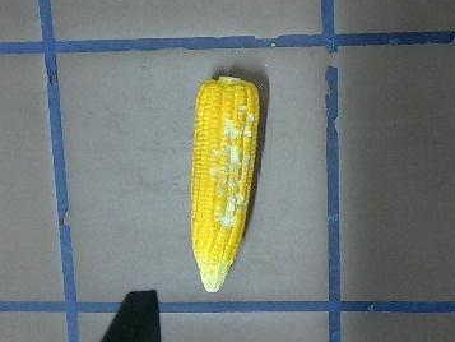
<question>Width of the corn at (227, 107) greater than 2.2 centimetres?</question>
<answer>Yes.</answer>
